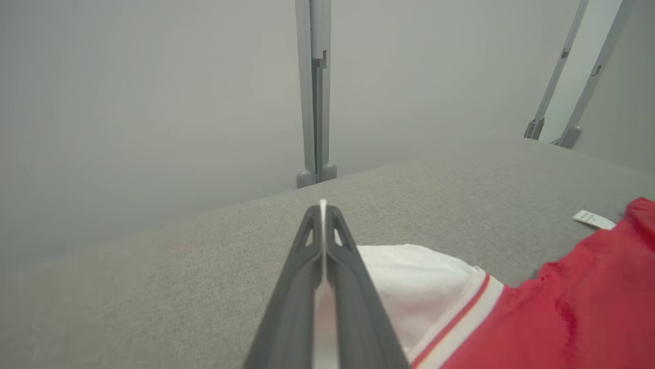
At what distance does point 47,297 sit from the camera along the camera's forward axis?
0.621ft

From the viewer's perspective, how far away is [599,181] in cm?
32.7

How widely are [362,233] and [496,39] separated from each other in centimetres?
79.7

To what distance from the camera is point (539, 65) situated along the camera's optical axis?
2.752 feet

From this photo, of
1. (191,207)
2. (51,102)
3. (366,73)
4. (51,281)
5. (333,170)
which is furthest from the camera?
(333,170)

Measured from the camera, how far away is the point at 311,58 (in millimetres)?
529

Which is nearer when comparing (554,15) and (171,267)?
(171,267)

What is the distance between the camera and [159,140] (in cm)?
45.6

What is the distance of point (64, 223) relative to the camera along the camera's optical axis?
0.435 meters

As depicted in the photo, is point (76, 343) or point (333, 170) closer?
point (76, 343)

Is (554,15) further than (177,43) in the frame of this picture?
Yes

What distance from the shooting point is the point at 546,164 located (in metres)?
0.373

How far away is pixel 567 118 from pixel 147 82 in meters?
1.287

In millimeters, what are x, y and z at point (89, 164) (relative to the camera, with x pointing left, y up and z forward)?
(404, 26, 418)

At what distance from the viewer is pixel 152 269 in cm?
21.3

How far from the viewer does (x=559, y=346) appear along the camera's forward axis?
0.456 feet

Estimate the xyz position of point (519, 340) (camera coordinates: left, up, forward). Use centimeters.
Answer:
(-11.2, -9.3, 14.2)

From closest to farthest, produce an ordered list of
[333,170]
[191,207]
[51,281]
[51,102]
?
[51,281], [51,102], [191,207], [333,170]

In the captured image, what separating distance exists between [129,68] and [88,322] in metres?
0.382

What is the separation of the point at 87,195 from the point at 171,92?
0.238 metres

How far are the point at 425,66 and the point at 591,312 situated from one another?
643mm

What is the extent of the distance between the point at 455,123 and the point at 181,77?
0.764 m

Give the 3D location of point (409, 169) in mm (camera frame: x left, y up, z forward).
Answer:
(-120, 14, 367)
